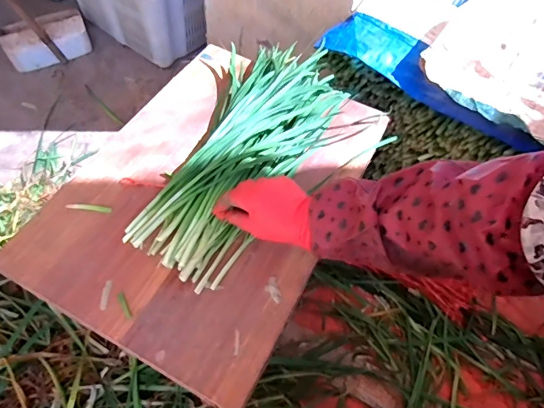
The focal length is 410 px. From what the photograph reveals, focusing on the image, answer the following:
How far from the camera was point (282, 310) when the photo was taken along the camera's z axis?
1.722ft

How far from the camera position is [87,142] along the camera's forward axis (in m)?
0.993

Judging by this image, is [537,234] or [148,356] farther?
[148,356]

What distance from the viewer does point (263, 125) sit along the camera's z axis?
627 millimetres

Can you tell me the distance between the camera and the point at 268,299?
0.529 m

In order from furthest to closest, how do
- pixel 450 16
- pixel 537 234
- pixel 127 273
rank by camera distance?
pixel 450 16 → pixel 127 273 → pixel 537 234

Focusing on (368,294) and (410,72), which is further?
(368,294)

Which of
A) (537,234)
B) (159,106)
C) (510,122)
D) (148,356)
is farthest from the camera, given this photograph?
(159,106)

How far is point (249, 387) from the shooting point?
0.478 meters

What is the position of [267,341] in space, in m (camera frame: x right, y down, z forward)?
(-0.006, 0.172, 0.508)

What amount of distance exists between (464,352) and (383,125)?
43.9 cm

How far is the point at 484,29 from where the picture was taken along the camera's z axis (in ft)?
2.366

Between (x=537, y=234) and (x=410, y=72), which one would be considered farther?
(x=410, y=72)

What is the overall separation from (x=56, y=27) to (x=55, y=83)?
15.2 centimetres

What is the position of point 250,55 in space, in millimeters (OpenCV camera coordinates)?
(-55, -367, 1000)

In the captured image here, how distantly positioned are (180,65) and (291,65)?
53.6 cm

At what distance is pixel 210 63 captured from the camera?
2.487 ft

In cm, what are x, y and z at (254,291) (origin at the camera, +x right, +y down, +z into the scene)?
(-2.4, 11.5, 53.4)

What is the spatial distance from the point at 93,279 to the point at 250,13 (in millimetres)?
686

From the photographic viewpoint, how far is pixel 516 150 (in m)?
0.656

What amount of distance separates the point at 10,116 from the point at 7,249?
639mm

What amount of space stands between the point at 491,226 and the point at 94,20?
122.2cm

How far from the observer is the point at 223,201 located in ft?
1.678
